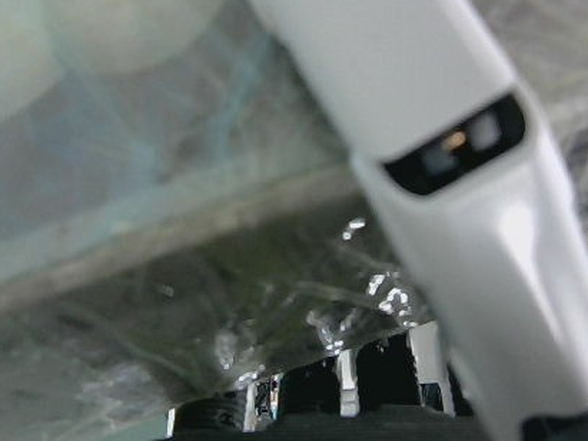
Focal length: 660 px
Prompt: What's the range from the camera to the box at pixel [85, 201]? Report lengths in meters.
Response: 0.13 meters.

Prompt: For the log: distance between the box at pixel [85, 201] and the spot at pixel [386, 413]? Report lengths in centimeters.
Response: 8 centimeters.

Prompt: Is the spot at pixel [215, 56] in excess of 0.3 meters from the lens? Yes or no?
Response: No.

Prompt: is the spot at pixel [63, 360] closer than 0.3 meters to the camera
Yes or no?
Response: Yes.

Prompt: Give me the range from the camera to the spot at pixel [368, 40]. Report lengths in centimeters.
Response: 10 centimeters.

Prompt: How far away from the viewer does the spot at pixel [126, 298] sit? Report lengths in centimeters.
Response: 13 centimeters.

